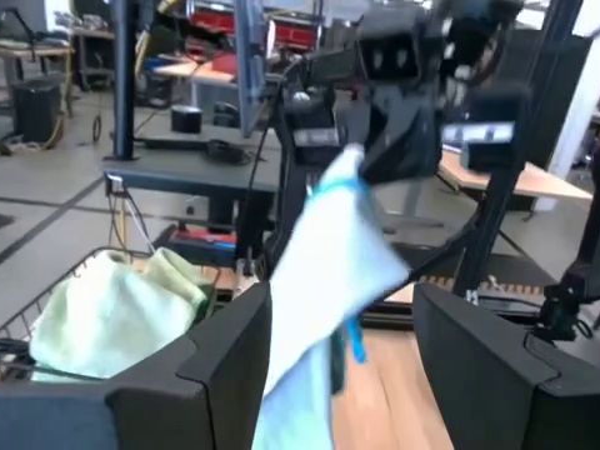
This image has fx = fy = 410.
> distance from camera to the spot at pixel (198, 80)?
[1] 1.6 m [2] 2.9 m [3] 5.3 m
[2]
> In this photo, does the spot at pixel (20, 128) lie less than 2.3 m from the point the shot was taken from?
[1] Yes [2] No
[2]
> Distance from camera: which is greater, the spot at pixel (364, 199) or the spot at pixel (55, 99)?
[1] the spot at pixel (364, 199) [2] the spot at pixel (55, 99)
[2]
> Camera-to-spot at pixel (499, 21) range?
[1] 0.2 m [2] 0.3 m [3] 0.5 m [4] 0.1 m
[2]
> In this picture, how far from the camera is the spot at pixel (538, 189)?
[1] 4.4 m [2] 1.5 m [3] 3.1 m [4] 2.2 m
[4]
